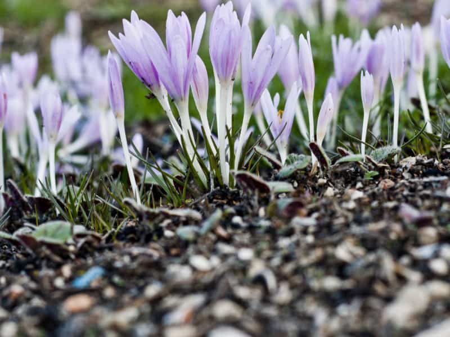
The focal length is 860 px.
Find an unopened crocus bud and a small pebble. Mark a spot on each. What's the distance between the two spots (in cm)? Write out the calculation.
Unopened crocus bud: at (115, 87), depth ≈ 50.2 cm
Small pebble: at (78, 303), depth ≈ 41.4 cm
Gap across the image ≈ 11.3 cm
Depth gap = 50.2 - 41.4 = 8.8 cm
Distance = sqrt(gap across the image^2 + depth gap^2) = sqrt(11.3^2 + 8.8^2) = 14.3 cm
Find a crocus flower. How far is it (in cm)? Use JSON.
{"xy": [178, 67], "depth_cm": 48.1}
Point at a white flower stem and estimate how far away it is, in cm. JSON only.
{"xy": [223, 130], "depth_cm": 50.5}
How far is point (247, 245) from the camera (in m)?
0.440
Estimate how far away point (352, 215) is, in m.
0.452
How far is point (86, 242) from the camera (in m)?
0.473
